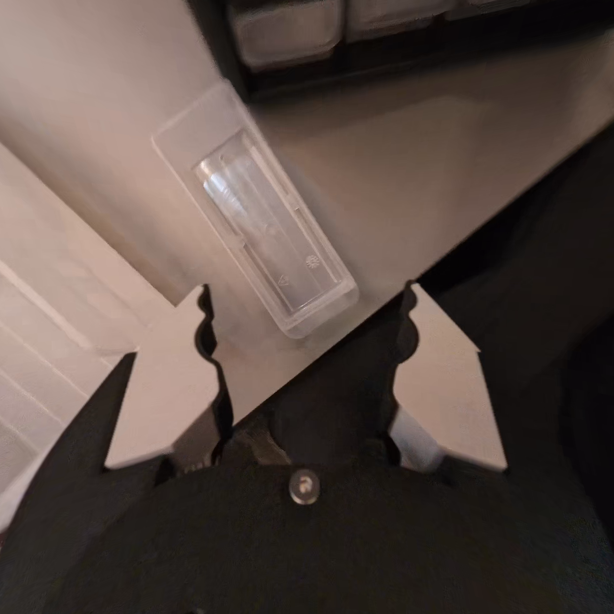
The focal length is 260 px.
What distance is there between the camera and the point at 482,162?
0.608 ft

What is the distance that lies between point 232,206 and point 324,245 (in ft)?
0.246

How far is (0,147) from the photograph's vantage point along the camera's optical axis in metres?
0.189

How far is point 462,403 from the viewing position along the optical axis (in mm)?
69

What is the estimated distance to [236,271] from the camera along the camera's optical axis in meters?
0.200

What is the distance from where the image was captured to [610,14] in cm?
15.5

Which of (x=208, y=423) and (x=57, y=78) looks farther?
(x=57, y=78)

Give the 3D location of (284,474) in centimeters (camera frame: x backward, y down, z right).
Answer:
(-5.1, 3.3, -0.5)

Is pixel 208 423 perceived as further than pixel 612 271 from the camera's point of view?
No

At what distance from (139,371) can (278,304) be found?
12.9 centimetres

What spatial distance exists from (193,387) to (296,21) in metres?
0.173

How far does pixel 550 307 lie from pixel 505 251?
57 millimetres

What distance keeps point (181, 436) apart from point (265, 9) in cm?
18.1

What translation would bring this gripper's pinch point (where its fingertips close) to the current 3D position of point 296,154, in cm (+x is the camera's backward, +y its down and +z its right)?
(-3.6, -9.6, -0.8)

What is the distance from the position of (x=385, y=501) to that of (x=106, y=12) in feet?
1.022

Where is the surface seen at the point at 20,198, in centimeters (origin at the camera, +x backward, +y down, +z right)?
(-19.4, -8.2, -21.5)

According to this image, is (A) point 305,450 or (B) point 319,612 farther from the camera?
(A) point 305,450

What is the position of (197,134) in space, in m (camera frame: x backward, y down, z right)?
(-0.187, -0.126, -0.080)

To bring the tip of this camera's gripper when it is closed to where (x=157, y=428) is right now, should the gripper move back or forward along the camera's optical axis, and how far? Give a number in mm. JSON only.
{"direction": "back", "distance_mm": 89}

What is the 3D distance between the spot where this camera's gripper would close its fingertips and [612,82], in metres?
0.251

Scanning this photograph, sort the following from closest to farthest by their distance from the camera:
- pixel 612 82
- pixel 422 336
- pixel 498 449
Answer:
pixel 498 449 < pixel 422 336 < pixel 612 82

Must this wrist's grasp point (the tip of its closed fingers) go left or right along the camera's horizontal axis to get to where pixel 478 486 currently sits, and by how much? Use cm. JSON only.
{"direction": "right", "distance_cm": 3.5}

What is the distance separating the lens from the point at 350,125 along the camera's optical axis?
18.4cm

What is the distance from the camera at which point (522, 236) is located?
196 millimetres

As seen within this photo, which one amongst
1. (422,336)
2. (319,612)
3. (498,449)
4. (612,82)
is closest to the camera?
(319,612)

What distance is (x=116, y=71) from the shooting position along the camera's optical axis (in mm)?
182

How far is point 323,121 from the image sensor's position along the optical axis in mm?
184
